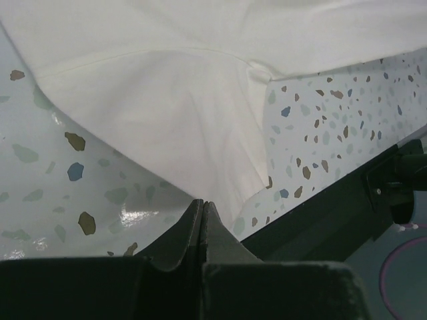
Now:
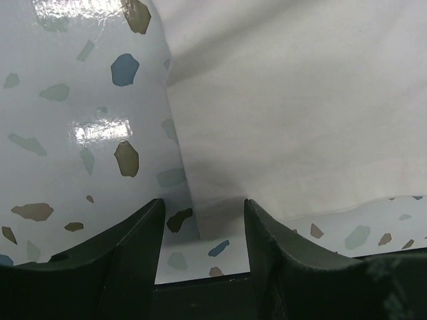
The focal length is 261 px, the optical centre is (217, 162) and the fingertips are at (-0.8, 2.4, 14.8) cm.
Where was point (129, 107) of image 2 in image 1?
[82, 191]
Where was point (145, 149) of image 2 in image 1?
[97, 213]
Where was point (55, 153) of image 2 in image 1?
[36, 235]
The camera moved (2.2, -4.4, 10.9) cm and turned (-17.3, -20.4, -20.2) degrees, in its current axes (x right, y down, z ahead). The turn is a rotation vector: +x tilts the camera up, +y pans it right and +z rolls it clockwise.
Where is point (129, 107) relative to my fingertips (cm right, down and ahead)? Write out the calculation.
In image 1: (82, 191)
Lens distortion: small
With the camera's turn undone = (82, 191) rotated by (17.3, 20.4, 20.2) degrees = (193, 84)
Shift in x = 193 - 129 = 64 px
Pixels from centre = 193 - 217 = -24 px
Depth = (focal length × move right - pixels from centre × move ahead) / shift = (261 × 2.2 - (-24) × 10.9) / 64 = (574.2 - (-261.6)) / 64 = 835.8 / 64 = 13.1 cm
Right of the camera = (x - centre x) × depth / focal length = (129 - 217) × 13.1 / 261 = -4.4 cm
Down from the camera = (y - centre y) × depth / focal length = (107 - 162) × 13.1 / 261 = -2.8 cm
From the fingertips = (right, down, depth) - fingertips = (-4.4, -2.8, 13.1) - (-0.8, 2.4, 14.8) = (-3.6, -5.2, -1.7) cm
Between the fingers? no
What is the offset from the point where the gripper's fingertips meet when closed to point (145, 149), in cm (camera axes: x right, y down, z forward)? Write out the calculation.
In image 1: (97, 213)
Lens distortion: small
With the camera's turn undone = (97, 213) rotated by (17.3, 20.4, 20.2) degrees = (200, 108)
Shift in x = 200 - 145 = 55 px
Pixels from centre = 200 - 217 = -17 px
Depth = (focal length × move right - pixels from centre × move ahead) / shift = (261 × 2.2 - (-17) × 10.9) / 55 = (574.2 - (-185.3)) / 55 = 759.5 / 55 = 13.8 cm
Right of the camera = (x - centre x) × depth / focal length = (145 - 217) × 13.8 / 261 = -3.8 cm
Down from the camera = (y - centre y) × depth / focal length = (149 - 162) × 13.8 / 261 = -0.7 cm
From the fingertips = (right, down, depth) - fingertips = (-3.8, -0.7, 13.8) - (-0.8, 2.4, 14.8) = (-3.0, -3.1, -1.0) cm
Between the fingers? no
